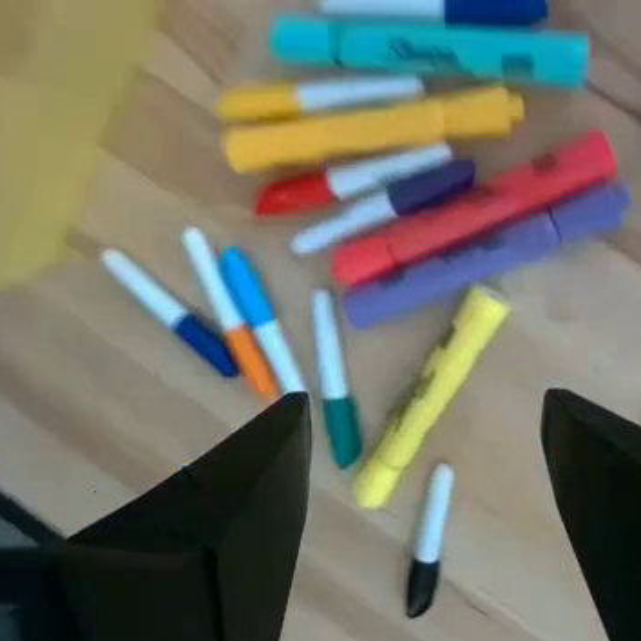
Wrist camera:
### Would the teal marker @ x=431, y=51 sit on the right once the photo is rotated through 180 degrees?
no

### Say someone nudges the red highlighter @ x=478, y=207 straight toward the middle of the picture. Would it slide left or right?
left

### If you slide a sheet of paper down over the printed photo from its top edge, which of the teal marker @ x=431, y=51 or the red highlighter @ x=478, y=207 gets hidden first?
the teal marker

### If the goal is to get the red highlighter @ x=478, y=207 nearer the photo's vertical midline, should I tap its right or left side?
right

